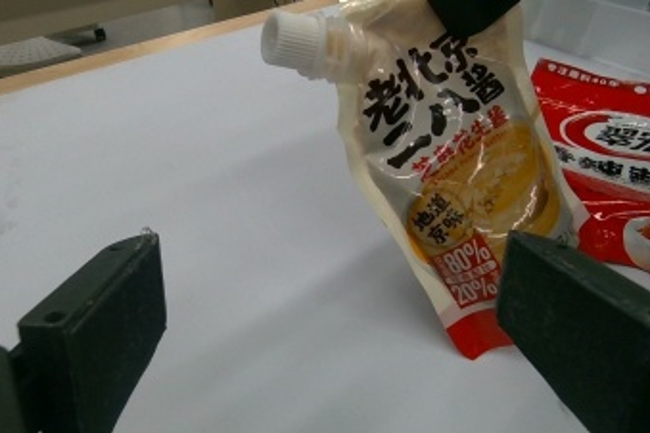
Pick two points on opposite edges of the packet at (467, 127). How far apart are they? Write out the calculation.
Actual size ≈ 7.9 cm
Edge pixels: (366, 195), (530, 85)
Apparent size = √((530 − 366)² + (195 − 85)²) = 197 px
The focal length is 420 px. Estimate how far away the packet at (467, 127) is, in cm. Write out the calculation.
Distance from the camera = focal length × actual size ÷ apparent size = 420 × 7.9 ÷ 197 = 16.8 cm
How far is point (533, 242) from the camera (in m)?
0.087
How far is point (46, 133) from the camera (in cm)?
31.8
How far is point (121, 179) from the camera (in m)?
0.278
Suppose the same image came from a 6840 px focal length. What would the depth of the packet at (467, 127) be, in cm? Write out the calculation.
Distance from the camera = focal length × actual size ÷ apparent size = 6840 × 7.9 ÷ 197 = 274.3 cm
